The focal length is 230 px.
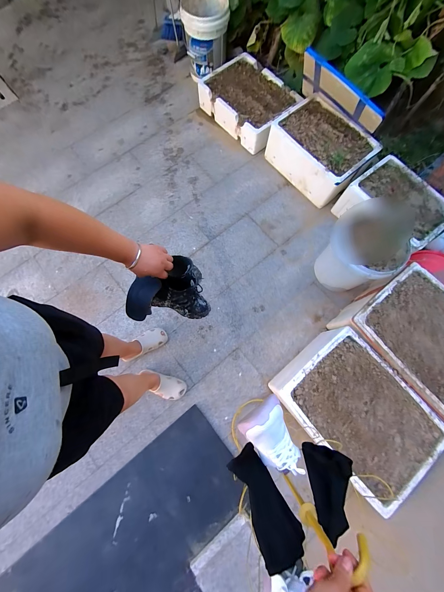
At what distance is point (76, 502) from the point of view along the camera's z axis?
110.1 centimetres

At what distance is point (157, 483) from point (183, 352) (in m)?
0.634

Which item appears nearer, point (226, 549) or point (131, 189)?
point (226, 549)

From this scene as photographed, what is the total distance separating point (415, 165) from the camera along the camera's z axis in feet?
4.318

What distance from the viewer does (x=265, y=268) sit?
1.390 m

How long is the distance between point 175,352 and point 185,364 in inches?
3.40

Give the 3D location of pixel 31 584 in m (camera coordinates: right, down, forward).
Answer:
(-0.857, 1.299, 1.022)

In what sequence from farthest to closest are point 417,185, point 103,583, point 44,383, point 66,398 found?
point 417,185 > point 103,583 > point 66,398 > point 44,383

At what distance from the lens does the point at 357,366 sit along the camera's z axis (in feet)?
3.296

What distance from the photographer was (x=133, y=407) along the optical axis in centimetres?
120.5

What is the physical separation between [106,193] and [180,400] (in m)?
1.369

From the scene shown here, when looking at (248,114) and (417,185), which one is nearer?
(417,185)

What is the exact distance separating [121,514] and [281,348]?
3.699ft

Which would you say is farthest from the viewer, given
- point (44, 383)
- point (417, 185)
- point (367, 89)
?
point (367, 89)

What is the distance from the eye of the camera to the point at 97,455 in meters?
1.156

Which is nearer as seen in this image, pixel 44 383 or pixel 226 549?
pixel 44 383

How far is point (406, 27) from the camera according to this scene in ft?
4.023

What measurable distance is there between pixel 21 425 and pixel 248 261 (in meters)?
1.267

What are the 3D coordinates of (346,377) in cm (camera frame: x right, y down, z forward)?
(53.9, 35.4, 98.5)

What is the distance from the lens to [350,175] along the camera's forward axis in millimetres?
1318

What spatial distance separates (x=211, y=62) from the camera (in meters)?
1.624

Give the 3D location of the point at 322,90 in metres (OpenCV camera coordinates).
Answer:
(0.602, -1.236, 1.363)

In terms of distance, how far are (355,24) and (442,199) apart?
1.106 m
